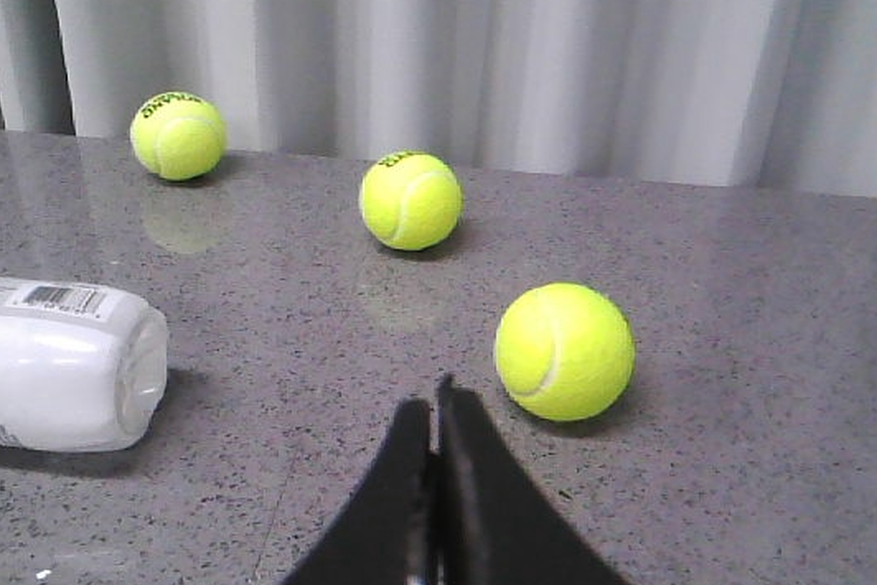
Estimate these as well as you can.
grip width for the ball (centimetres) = 6.7
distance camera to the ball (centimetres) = 36.7
